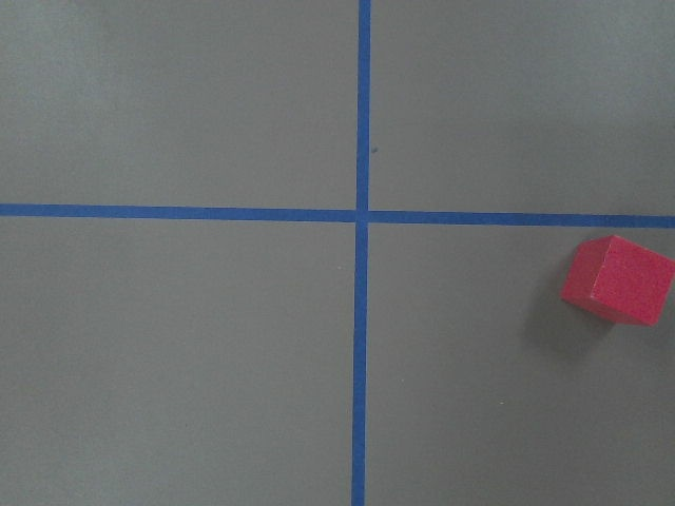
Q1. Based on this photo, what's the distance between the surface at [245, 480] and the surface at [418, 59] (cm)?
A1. 36 cm.

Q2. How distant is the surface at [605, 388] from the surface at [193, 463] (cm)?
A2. 33 cm.

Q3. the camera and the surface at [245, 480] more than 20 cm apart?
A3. Yes.

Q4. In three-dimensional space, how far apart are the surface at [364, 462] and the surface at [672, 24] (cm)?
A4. 44 cm.

